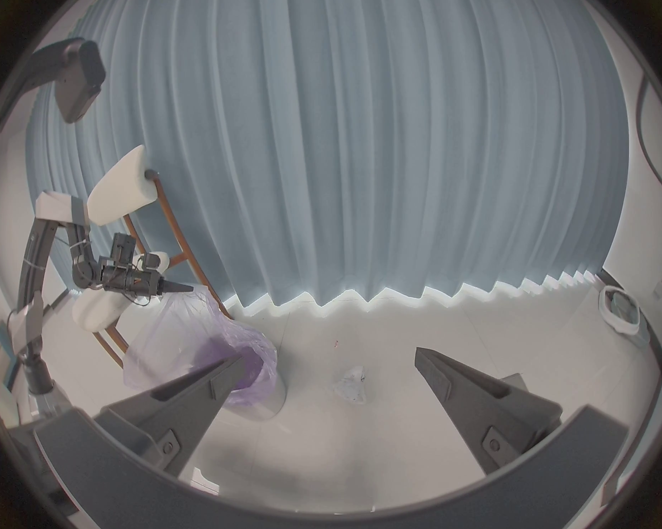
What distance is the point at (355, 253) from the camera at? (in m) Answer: 0.746 m
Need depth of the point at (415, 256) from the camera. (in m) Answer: 0.677 m
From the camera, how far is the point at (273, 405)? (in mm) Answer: 427 mm
